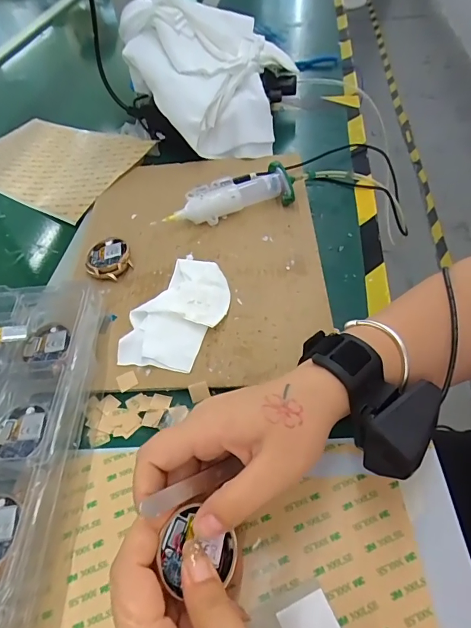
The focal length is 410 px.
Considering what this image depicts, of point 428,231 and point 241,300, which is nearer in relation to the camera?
point 241,300

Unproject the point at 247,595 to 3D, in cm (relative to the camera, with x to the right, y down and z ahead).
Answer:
(0.7, 16.7, 25.0)

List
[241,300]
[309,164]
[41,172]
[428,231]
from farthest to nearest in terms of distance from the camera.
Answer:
1. [428,231]
2. [41,172]
3. [309,164]
4. [241,300]

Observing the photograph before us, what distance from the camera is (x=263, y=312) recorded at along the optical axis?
0.37 meters

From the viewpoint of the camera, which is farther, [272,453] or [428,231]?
[428,231]

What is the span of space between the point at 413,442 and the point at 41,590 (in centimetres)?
24.2

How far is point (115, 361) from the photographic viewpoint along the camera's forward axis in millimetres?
349

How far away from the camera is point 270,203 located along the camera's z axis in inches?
18.50

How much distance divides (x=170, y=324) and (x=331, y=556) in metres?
0.21

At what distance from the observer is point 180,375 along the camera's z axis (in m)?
0.34

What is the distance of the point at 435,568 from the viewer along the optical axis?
0.25m

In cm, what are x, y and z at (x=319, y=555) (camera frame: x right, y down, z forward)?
(5.2, 14.9, 26.0)

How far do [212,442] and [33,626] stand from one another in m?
0.16

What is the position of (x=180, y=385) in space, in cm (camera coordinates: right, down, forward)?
(-4.5, 5.8, 33.6)

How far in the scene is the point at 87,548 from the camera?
272 millimetres

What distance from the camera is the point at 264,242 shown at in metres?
0.43

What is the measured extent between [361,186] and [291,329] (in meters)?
0.23

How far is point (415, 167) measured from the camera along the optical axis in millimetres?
1754

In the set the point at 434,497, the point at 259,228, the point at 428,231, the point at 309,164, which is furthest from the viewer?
the point at 428,231

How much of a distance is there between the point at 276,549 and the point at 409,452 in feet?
0.34

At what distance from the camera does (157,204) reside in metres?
0.49

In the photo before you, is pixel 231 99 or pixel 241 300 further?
pixel 231 99

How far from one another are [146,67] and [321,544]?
54.3 cm
